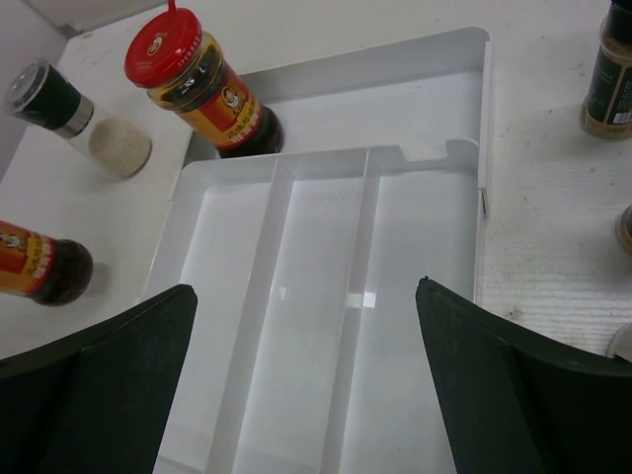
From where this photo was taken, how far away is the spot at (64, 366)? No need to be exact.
I'd estimate 7 cm.
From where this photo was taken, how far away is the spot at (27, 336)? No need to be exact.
I'd estimate 44 cm.
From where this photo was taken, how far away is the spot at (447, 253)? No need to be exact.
I'd estimate 27 cm.
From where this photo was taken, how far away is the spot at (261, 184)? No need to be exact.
I'd estimate 37 cm.
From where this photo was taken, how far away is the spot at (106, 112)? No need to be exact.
I'd estimate 42 cm.
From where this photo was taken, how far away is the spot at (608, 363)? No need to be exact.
I'd estimate 7 cm.
